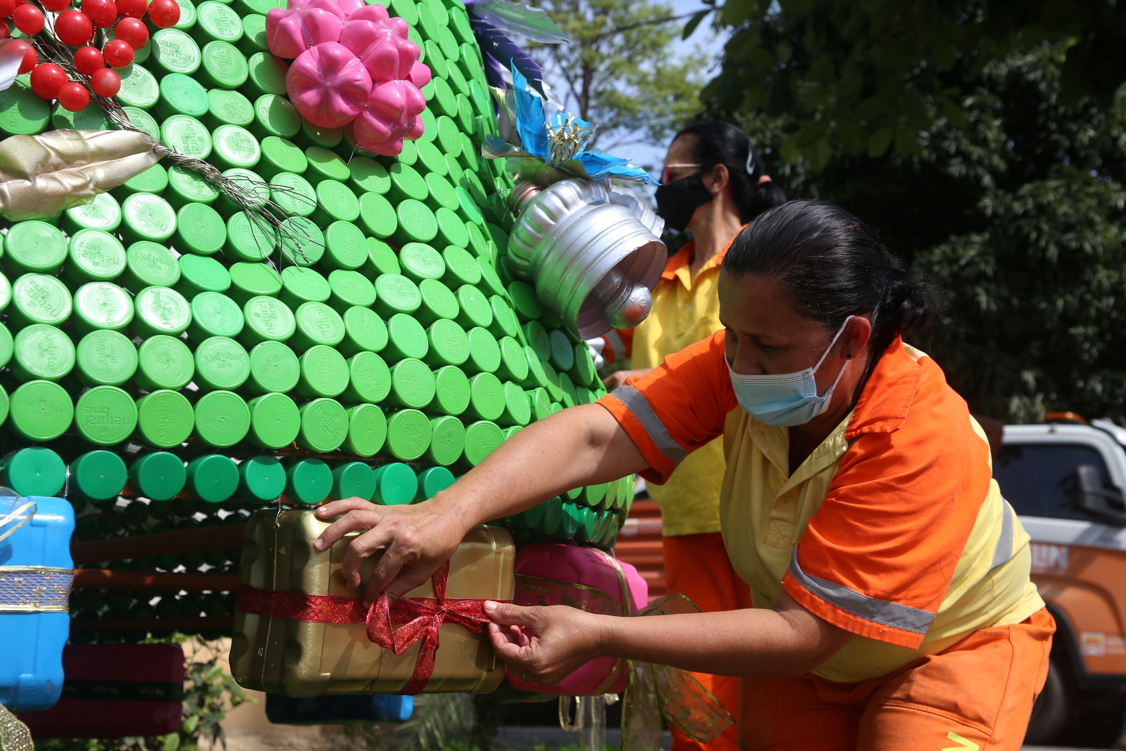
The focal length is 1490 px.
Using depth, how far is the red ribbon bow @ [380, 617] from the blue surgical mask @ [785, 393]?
Roughly 0.5 meters

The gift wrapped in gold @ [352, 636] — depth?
Roughly 1.6 meters

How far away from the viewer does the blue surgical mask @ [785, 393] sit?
Roughly 1.8 meters

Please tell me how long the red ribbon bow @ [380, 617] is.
Roughly 0.3 meters

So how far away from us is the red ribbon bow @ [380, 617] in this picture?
Roughly 1.6 meters

